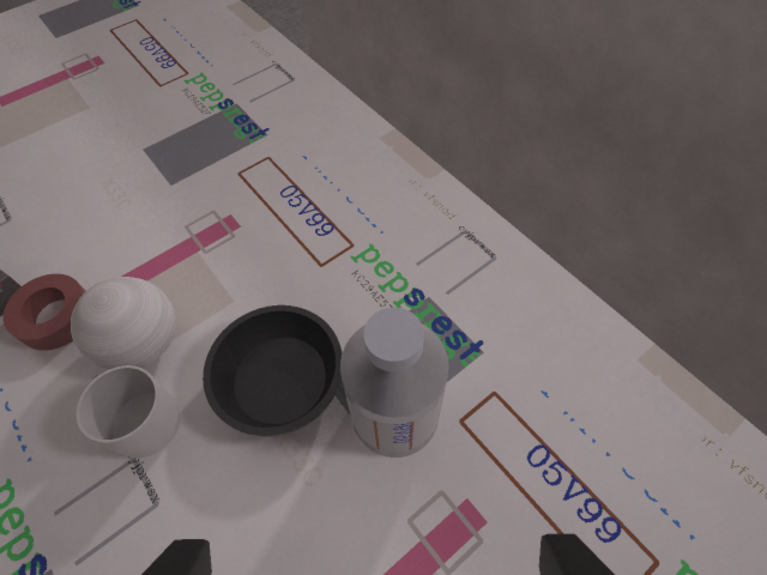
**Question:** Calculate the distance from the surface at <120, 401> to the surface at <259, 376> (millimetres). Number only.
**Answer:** 97

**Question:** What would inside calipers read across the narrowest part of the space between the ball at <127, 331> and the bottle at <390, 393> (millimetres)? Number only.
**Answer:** 136

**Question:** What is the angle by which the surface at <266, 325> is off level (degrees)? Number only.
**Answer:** 67

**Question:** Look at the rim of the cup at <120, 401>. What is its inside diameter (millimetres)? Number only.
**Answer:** 47

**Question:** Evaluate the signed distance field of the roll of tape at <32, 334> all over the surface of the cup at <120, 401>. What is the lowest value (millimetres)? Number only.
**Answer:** 73

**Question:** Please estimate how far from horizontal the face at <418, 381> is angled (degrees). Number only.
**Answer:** 55

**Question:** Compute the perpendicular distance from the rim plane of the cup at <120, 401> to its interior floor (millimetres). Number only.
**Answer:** 42

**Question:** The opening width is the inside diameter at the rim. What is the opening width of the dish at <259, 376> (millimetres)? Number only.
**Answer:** 85

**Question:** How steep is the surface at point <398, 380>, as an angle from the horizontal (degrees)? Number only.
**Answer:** 55

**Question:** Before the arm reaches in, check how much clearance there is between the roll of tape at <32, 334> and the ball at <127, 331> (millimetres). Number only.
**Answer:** 20

